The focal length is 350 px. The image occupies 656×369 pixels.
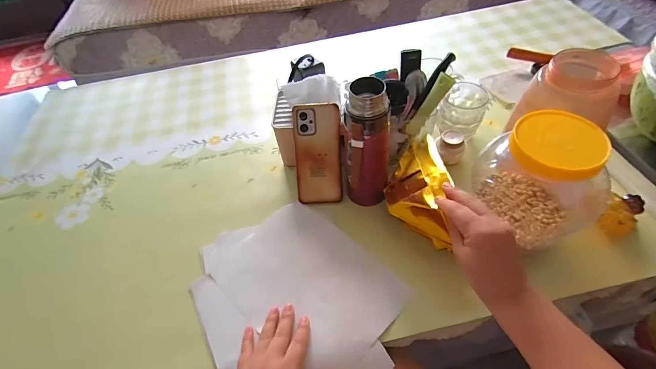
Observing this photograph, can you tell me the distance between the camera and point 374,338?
0.455m

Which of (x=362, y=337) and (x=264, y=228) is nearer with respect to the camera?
(x=362, y=337)

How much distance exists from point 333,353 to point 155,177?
0.467 metres

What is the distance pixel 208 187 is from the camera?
0.645 m

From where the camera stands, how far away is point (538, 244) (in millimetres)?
468

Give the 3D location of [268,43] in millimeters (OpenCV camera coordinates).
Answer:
(-223, -530, 1306)

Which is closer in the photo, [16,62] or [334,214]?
[334,214]

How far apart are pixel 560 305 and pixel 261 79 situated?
0.837 m

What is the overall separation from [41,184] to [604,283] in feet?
3.176

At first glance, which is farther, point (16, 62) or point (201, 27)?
point (16, 62)

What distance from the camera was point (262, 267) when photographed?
1.754 ft

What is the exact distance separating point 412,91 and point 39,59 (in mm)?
2554

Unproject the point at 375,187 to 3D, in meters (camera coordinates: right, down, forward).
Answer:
(0.077, 0.004, 0.575)

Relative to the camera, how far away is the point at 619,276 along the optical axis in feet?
1.542

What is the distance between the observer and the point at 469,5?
1.388 meters

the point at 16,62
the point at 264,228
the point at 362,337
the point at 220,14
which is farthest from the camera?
the point at 16,62

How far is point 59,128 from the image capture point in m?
0.792

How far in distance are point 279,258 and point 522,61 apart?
0.679m

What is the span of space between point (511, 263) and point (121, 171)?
70.0cm

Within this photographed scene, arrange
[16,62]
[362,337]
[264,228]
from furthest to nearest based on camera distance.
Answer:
1. [16,62]
2. [264,228]
3. [362,337]

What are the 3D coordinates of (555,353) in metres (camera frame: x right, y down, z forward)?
(0.219, 0.162, 0.347)

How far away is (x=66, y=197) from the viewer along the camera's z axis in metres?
0.660

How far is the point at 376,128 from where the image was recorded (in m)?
0.472
